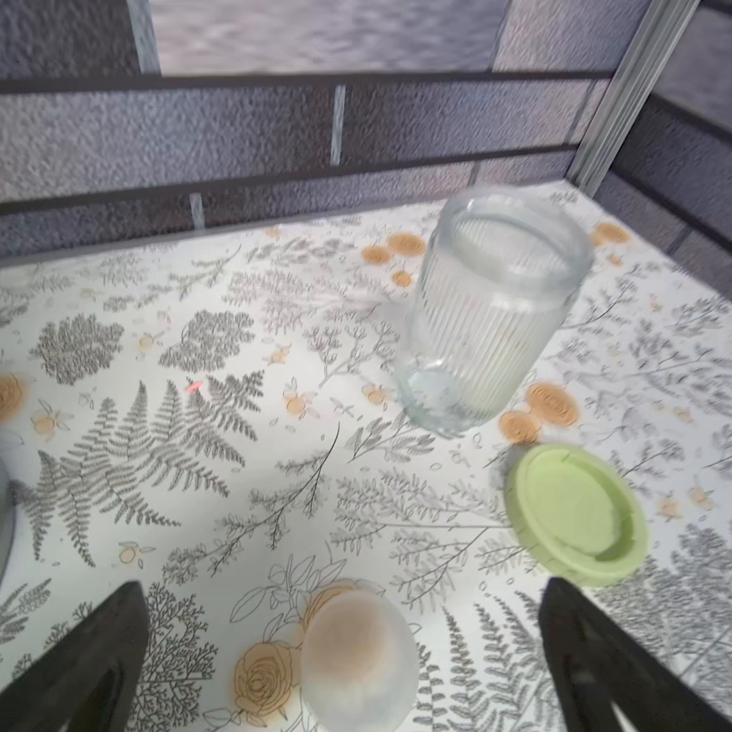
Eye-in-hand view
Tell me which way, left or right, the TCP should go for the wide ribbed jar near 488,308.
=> right
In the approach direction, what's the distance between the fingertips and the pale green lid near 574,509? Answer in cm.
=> 12.6 cm
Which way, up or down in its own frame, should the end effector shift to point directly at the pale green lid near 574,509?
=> down
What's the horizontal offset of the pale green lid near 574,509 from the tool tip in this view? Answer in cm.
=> 14.6 cm right
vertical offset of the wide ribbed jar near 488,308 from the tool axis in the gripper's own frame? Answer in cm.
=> 2.1 cm up
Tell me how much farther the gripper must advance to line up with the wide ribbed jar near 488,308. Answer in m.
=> 0.124 m
